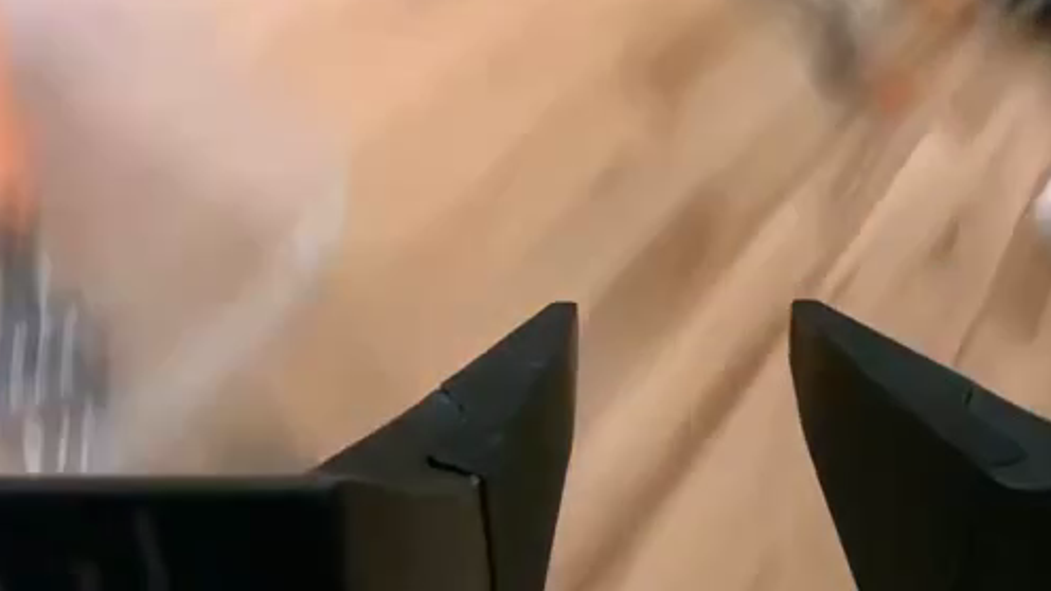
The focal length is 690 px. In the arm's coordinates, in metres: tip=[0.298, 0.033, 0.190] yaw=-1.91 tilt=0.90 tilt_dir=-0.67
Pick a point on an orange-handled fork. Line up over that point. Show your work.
Orange-handled fork: at (7, 253)
Spot straight below the gripper: (466, 482)
Error right in the image ≈ -0.175 m
Error up in the image ≈ 0.070 m
Image right, in the arm's axes = (cos(yaw), sin(yaw)) = (cos(-1.91), sin(-1.91)) = (-0.333, -0.943)
Image up, in the arm's axes = (-sin(yaw), cos(yaw)) = (0.943, -0.333)
Move = error right × image right + error up × image up = -0.175 × (-0.333, -0.943) + 0.070 × (0.943, -0.333) = (0.124, 0.142) m
New position = tip + move = (0.298, 0.033) + (0.124, 0.142) = (0.422, 0.175) m
Distance to move = √(0.124² + 0.142²) = 0.189 m
Lined up to begin with (within 0.02 m)? 0.189 ≥ 0.02, so no
